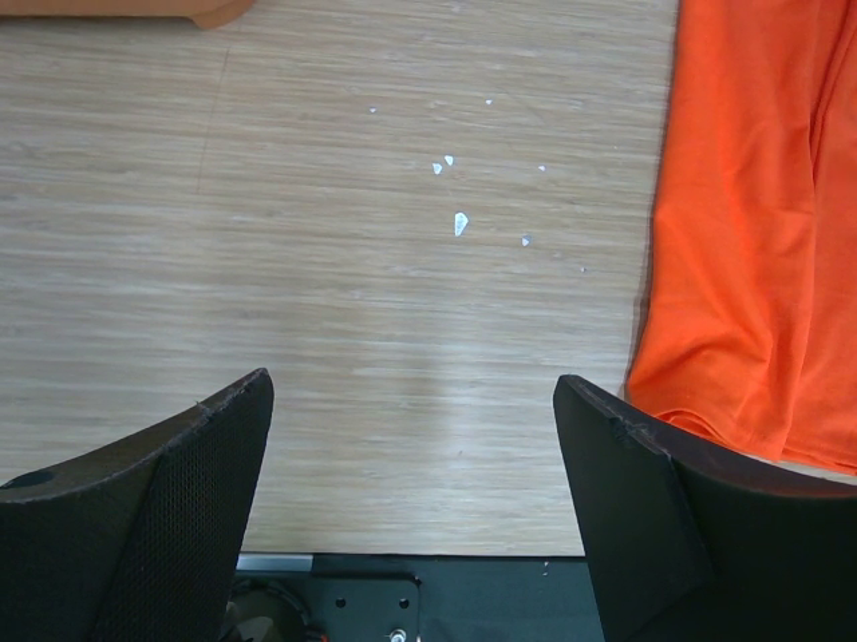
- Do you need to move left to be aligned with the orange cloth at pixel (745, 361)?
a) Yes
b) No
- b
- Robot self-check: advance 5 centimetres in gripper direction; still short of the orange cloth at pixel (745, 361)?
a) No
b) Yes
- b
